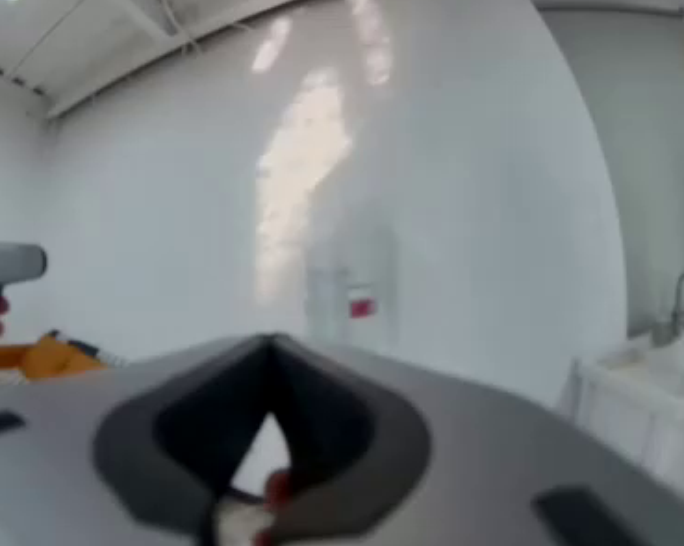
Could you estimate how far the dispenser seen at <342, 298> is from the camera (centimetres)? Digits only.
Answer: 88.5
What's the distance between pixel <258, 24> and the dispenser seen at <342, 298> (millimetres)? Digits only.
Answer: 1670
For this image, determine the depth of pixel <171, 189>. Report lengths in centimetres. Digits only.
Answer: 132.6
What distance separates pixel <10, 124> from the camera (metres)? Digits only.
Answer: 1.188
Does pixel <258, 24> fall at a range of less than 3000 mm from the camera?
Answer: yes
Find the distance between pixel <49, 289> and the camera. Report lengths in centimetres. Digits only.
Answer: 159.6
